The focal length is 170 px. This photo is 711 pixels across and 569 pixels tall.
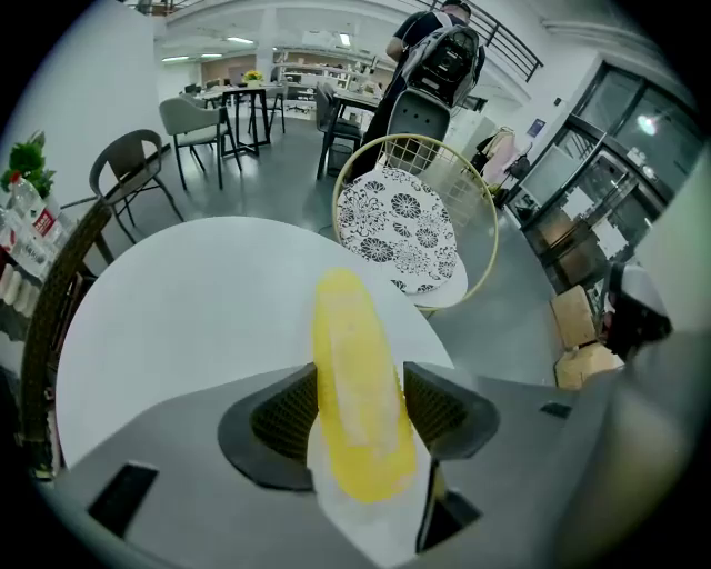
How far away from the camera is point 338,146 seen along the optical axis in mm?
1356

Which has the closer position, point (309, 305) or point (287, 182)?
point (309, 305)

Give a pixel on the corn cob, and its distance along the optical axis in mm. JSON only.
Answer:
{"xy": [347, 357], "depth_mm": 114}

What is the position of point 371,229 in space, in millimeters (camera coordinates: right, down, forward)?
(35, -152, 455)

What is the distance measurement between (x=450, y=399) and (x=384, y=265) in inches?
14.48

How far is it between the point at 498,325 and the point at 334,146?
91.88 inches

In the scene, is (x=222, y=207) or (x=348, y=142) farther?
(x=348, y=142)

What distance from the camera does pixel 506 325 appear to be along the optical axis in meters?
1.347

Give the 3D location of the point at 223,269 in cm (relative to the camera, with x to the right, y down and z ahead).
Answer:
(-13.9, -1.5, 14.5)

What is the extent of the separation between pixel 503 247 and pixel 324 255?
307.7 cm

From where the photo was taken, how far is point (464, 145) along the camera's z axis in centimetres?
306.0

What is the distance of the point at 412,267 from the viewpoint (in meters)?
0.454

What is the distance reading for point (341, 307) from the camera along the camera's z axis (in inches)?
5.12

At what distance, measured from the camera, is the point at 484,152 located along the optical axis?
275.7 cm

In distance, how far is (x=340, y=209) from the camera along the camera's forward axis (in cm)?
42.8

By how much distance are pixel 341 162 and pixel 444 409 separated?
6.099 ft

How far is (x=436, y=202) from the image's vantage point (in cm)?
52.1

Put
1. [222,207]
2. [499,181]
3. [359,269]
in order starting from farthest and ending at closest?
[499,181]
[222,207]
[359,269]
